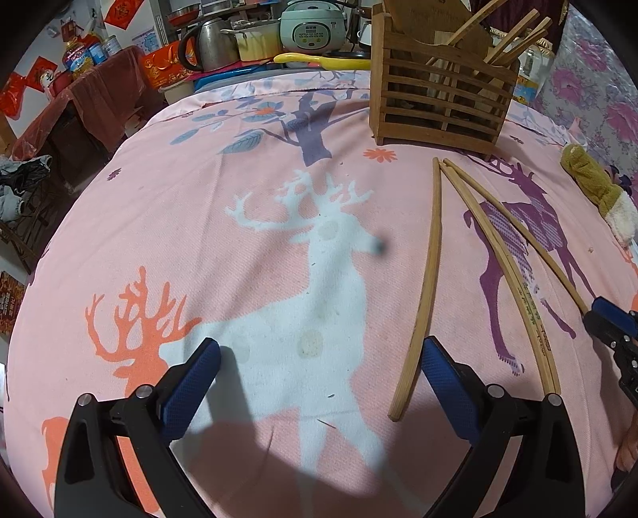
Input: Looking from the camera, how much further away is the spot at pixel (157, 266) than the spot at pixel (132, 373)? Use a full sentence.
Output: The spot at pixel (157, 266) is farther from the camera than the spot at pixel (132, 373) by 3.9cm.
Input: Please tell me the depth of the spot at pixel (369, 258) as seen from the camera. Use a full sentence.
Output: The spot at pixel (369, 258) sits 14.0cm from the camera.
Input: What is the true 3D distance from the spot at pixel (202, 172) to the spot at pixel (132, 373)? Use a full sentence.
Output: The spot at pixel (202, 172) and the spot at pixel (132, 373) are 17.3cm apart.
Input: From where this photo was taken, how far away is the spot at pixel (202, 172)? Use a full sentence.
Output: The distance from the camera to the spot at pixel (202, 172) is 19.1cm.
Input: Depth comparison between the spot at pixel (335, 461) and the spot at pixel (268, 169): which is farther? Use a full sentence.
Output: As for the spot at pixel (335, 461) and the spot at pixel (268, 169), the farther away is the spot at pixel (268, 169).
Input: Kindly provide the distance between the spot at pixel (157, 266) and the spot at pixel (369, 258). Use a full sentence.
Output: The spot at pixel (157, 266) and the spot at pixel (369, 258) sit about 13.8cm from each other.
